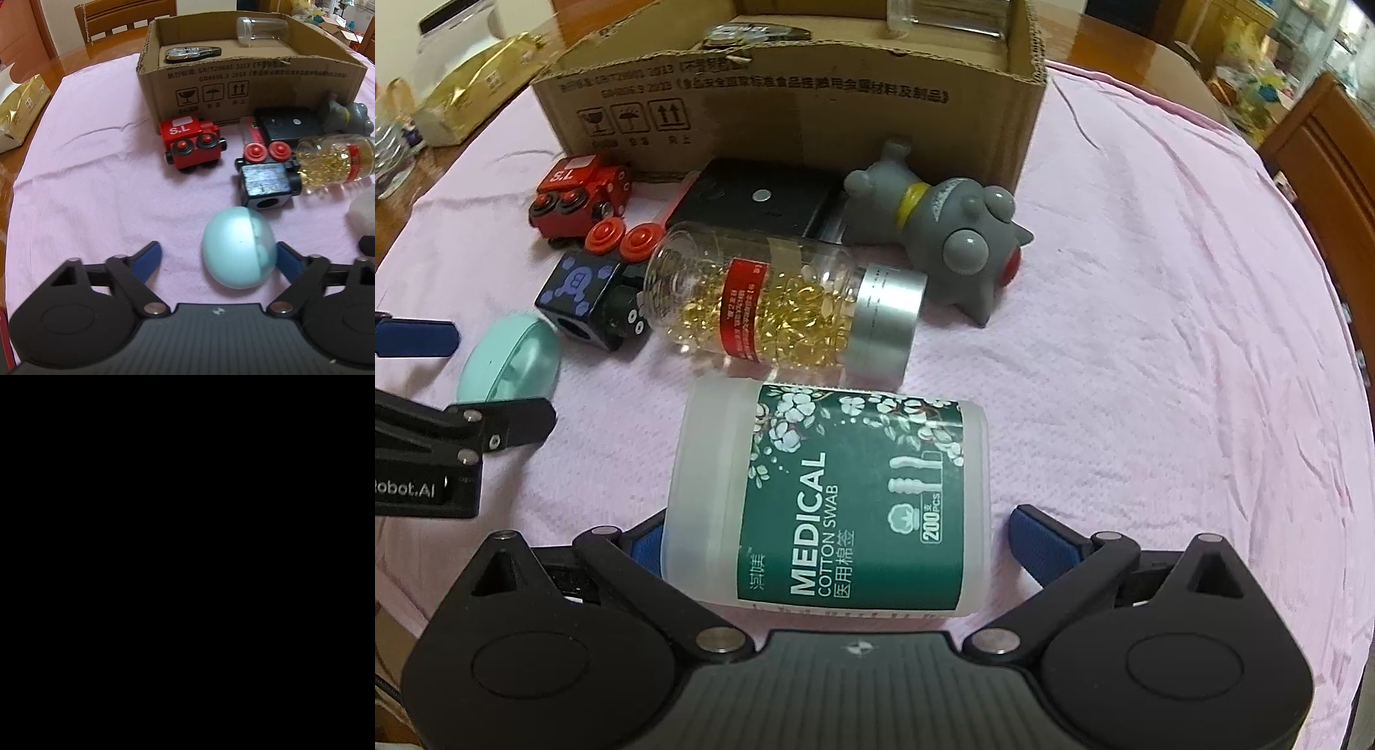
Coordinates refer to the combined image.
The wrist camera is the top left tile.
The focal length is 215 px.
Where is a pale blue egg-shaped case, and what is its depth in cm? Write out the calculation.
Pixel: (239, 247)
Edges: (201, 252), (276, 243)
Size in the image = sqrt((276 - 201)**2 + (252 - 243)**2) = 76 px
Real size ~ 5.1 cm
Distance from the camera = focal length * real size / size in the image = 215 * 5.1 / 76 = 14.4 cm
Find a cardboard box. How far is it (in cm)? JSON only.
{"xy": [250, 89], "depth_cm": 18.5}
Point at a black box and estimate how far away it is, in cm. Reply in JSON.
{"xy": [289, 127], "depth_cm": 19.2}
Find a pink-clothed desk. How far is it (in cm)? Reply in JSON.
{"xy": [76, 172], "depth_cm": 18.9}
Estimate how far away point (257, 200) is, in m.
0.153
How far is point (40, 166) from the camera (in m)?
0.195
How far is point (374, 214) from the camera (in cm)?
13.7
